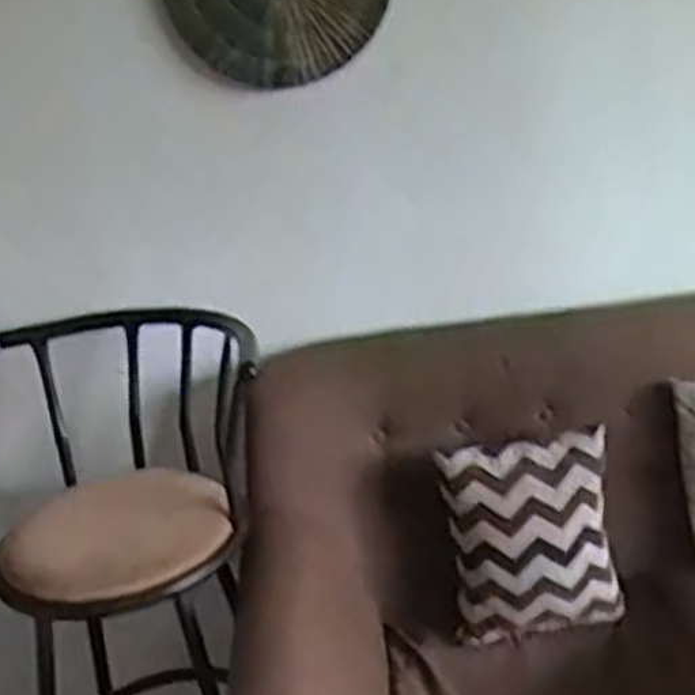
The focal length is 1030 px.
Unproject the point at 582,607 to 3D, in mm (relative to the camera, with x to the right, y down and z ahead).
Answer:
(388, 428, 1694)

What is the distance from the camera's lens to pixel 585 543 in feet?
5.438

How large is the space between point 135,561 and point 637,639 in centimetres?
83.9

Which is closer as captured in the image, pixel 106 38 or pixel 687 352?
pixel 106 38

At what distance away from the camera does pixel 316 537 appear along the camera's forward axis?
5.625 ft

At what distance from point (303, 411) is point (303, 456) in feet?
0.257

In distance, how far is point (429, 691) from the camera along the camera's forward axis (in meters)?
1.661

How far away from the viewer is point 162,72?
1614mm

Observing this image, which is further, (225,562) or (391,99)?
(391,99)

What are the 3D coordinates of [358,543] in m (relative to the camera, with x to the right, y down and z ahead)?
(0.019, 0.326, 1.724)

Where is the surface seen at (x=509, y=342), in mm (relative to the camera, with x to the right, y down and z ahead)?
(269, -9, 1700)

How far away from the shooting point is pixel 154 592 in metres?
1.477

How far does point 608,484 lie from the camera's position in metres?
1.742

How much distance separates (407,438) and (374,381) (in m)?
0.111

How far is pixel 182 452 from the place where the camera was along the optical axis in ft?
5.577

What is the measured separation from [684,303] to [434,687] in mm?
753

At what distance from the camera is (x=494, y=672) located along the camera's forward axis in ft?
5.656

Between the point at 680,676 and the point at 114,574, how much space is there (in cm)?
93.5

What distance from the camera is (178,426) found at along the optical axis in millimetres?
1683

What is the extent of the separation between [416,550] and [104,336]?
0.627 metres

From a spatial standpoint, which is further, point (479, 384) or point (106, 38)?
point (479, 384)
